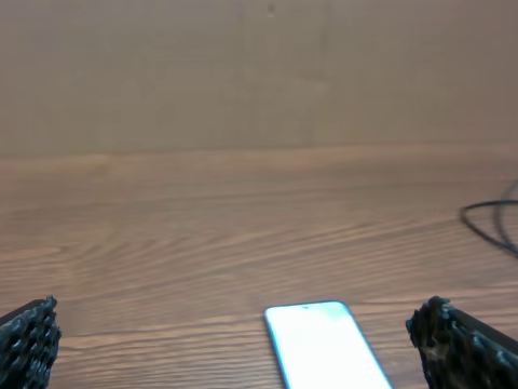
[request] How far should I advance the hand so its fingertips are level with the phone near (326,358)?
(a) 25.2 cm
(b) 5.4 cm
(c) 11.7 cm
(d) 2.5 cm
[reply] c
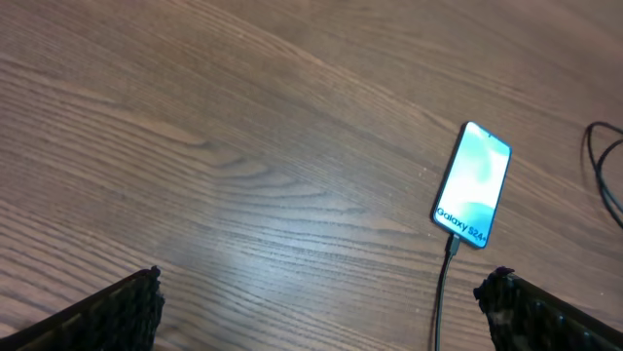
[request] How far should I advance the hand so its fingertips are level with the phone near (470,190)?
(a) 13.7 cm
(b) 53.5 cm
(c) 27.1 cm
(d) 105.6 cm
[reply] c
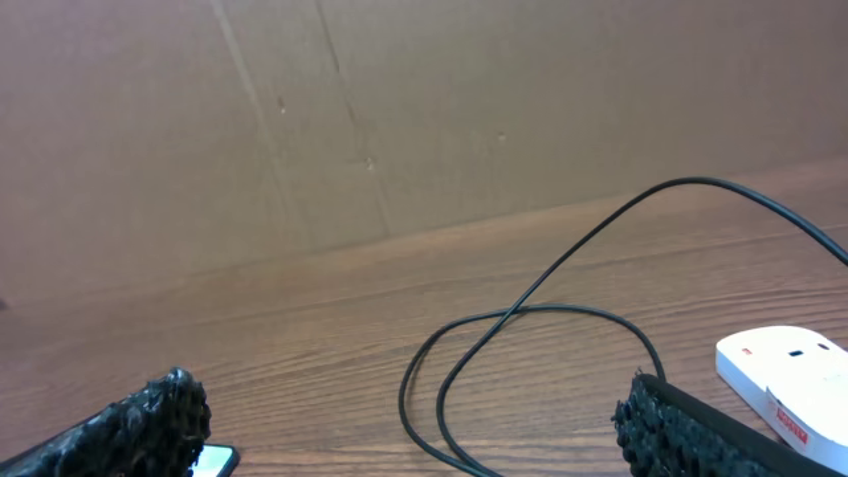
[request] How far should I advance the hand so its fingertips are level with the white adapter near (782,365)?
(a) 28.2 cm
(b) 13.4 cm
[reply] b
